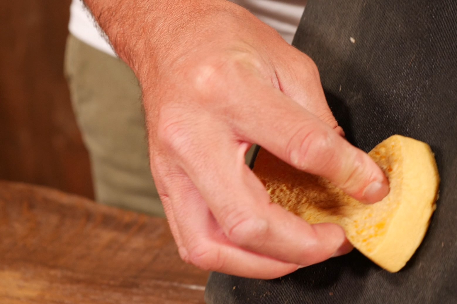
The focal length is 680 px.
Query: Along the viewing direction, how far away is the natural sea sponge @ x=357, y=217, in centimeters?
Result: 37.0 cm
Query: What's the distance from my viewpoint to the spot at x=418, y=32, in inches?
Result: 15.3 in
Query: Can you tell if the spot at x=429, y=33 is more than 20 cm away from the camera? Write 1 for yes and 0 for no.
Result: 1
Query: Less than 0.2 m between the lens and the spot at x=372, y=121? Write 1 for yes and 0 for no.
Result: 0
